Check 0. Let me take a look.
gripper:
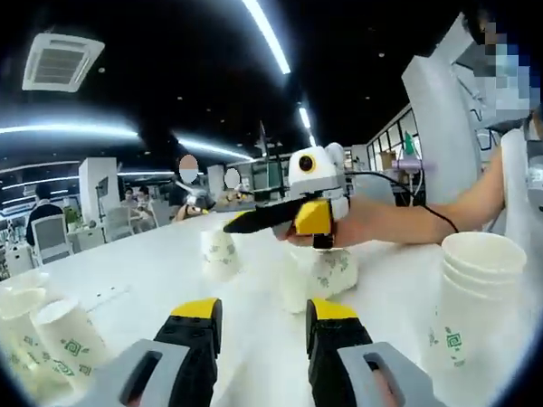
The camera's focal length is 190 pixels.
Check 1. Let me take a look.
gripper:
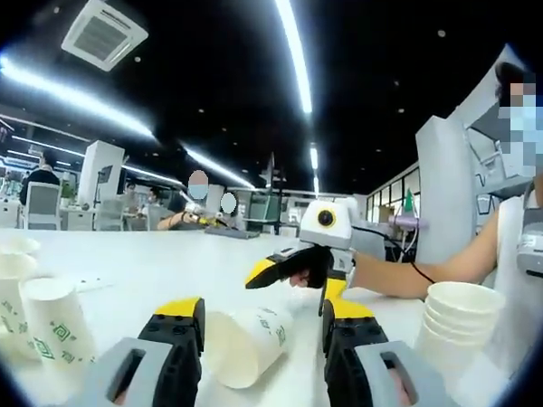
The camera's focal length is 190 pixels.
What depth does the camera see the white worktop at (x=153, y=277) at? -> around 32.7 cm
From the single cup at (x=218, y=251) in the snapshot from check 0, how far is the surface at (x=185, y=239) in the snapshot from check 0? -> around 39.4 cm
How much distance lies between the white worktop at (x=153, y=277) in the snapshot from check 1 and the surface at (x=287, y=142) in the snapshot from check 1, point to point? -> around 397.5 cm
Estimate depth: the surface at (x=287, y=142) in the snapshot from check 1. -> around 397.6 cm
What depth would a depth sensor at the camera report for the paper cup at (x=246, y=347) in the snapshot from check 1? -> around 11.0 cm
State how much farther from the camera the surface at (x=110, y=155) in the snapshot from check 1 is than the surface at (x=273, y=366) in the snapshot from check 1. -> around 369.9 cm
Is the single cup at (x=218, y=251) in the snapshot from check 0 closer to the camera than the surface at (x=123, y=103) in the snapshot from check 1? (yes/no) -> yes
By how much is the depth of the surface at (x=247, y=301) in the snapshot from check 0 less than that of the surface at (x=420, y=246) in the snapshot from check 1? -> 212.5 cm
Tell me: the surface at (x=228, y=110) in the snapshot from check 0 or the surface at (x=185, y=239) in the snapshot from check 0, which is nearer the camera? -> the surface at (x=185, y=239) in the snapshot from check 0
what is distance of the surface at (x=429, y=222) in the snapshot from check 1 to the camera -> around 218.6 cm
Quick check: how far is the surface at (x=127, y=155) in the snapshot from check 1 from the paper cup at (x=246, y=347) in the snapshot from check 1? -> around 628.6 cm
